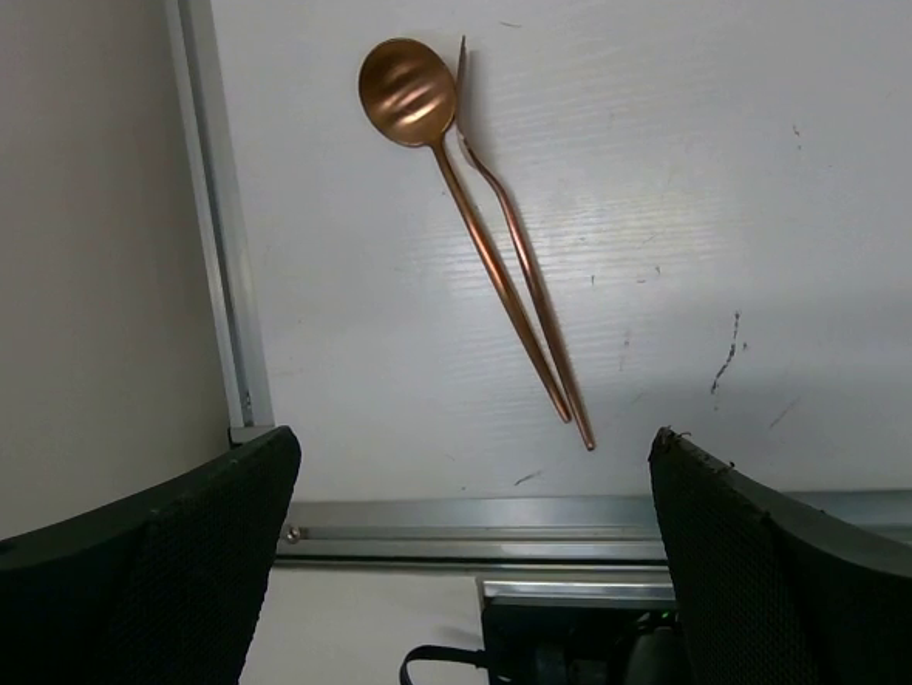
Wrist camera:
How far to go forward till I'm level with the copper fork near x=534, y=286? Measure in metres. 0.150 m
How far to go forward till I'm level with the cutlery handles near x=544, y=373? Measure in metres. 0.118 m
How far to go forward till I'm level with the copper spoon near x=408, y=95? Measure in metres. 0.214 m
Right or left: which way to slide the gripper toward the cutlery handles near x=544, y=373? right
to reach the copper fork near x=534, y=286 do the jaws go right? yes
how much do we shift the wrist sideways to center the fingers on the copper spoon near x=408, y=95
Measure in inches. left by 1.5 in
